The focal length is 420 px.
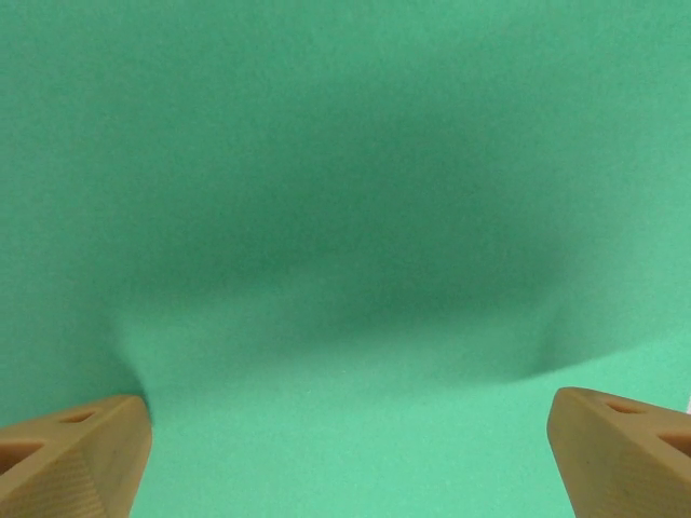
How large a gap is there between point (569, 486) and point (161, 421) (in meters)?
0.09

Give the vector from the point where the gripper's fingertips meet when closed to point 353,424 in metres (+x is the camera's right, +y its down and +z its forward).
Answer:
(0.002, 0.008, 0.011)

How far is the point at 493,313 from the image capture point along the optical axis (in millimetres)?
95

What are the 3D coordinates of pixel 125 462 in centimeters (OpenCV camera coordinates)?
(-4.4, 4.3, 8.6)

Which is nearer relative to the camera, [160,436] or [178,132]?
[178,132]

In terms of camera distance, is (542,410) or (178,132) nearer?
(178,132)

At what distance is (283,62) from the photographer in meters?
0.07

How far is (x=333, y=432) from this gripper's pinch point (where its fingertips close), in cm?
1.5

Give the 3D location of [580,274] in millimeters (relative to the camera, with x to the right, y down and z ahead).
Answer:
(53, 4, 93)

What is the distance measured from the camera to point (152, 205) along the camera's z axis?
0.08 metres

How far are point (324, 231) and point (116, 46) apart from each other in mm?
47

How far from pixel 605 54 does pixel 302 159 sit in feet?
0.19

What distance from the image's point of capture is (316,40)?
7.0 centimetres

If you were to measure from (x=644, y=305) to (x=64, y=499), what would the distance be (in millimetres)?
124

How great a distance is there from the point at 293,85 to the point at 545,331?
78 millimetres

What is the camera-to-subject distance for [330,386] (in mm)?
99

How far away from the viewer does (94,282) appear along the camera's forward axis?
0.274ft

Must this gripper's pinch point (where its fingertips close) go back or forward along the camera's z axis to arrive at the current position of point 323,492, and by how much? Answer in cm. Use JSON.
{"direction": "forward", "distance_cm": 2.0}

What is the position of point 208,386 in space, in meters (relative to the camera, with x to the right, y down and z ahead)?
(-0.030, 0.030, 0.096)

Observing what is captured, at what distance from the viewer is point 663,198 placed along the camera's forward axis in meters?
0.09

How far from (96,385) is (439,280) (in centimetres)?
8.0

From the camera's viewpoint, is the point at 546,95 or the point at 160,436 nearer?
the point at 546,95

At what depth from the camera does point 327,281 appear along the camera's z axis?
3.48 inches

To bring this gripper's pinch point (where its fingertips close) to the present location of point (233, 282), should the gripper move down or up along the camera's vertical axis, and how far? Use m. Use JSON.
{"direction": "up", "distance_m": 0.029}

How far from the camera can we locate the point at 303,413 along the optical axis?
0.335 ft
